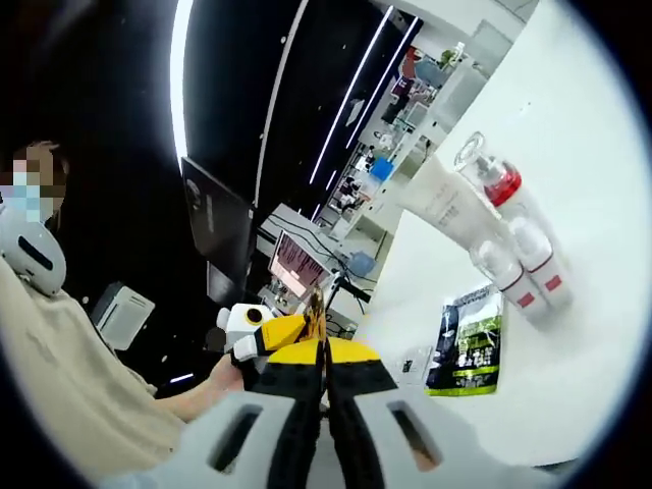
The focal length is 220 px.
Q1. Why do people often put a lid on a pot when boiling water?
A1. A lid traps heat, so the water boils faster.

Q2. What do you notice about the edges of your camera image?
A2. Dark, rounded corners

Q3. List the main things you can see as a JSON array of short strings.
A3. ["pump bottle with red collar", "two small bottles with red marks", "white tube", "black and green packet", "white table", "yellow-tipped gripper", "person in beige clothing", "screens", "strip lights"]

Q4. camera distance: the point at (159, 189) less than the point located at (295, 260)?
A4. No

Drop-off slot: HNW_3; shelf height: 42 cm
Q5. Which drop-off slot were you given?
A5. The drop-off slot is HNW_3.

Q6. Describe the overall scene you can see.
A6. A white table holds several bottles, a white tube and a shiny black and green packet, with gripper jaws with yellow tips in the foreground. To the left is a person in beige clothing near another yellow and white device. Behind them is an office-like room with screens, desks and bright strip lights on a dark ceiling.

Q7. Depth of the point at (360, 76) from the viewer in m? Digits only.
A7. 3.6

